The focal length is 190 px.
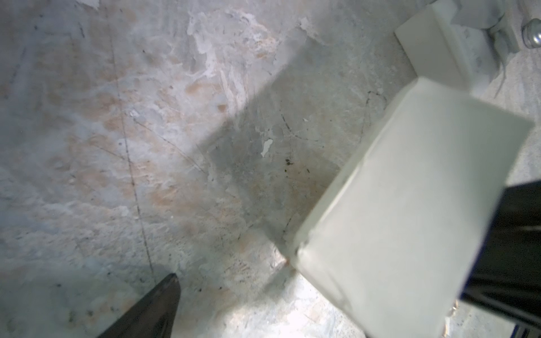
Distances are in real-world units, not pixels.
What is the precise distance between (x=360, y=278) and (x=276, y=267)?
0.204 feet

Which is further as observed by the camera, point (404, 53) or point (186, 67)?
point (404, 53)

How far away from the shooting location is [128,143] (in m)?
0.093

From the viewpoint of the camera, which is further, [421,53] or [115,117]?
[421,53]

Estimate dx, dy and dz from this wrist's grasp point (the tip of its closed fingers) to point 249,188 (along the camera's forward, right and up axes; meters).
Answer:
(0.015, -0.010, 0.042)

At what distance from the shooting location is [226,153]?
107mm

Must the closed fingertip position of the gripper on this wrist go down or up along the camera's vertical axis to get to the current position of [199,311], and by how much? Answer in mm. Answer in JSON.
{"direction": "down", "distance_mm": 18}

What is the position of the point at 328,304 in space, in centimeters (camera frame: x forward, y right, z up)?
(12.4, 4.0, -8.0)

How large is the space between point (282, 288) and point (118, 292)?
0.085 meters

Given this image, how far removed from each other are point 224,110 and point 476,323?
0.272 metres

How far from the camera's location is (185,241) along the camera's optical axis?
0.099 meters

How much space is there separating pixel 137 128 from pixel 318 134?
103 mm

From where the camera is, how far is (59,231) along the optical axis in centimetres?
8.4

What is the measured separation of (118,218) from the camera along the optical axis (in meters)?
0.091

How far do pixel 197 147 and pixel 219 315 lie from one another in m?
0.086

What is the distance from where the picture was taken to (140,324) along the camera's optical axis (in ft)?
0.215

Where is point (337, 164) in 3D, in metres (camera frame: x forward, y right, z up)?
(0.129, 0.048, 0.005)

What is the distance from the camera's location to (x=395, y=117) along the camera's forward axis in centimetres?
7.2

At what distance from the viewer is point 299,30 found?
0.123 meters

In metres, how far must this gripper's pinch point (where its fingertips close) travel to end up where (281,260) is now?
0.021

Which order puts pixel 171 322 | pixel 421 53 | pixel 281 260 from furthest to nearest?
1. pixel 421 53
2. pixel 281 260
3. pixel 171 322

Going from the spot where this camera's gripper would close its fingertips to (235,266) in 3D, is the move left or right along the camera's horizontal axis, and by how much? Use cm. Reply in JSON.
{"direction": "left", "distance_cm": 1.8}

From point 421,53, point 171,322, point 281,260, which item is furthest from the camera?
point 421,53

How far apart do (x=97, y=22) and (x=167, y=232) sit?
10.1 cm

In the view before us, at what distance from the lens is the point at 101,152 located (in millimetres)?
90

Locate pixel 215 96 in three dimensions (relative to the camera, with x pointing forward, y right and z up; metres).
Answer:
(0.106, -0.029, 0.040)

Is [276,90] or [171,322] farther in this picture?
[276,90]
